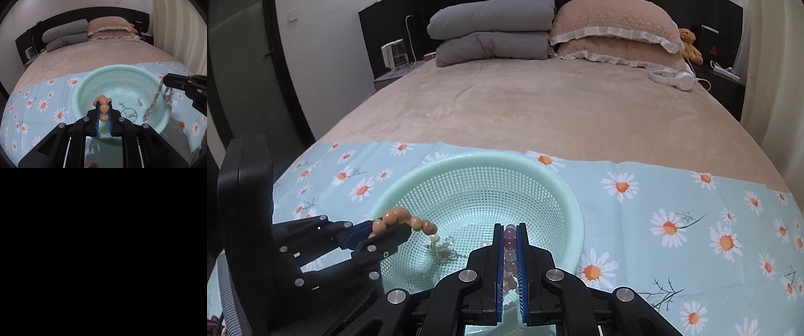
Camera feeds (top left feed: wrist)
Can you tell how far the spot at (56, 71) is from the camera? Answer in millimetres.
The spot at (56, 71) sits about 391 millimetres away.

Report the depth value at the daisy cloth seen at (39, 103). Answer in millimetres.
Roughly 228 millimetres.

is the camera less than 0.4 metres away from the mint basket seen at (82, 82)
Yes

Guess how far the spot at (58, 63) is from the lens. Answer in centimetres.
Close to 47.7 centimetres.

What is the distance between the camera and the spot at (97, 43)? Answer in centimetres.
I'd estimate 75.9 centimetres.

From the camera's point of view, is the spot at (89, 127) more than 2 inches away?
Yes

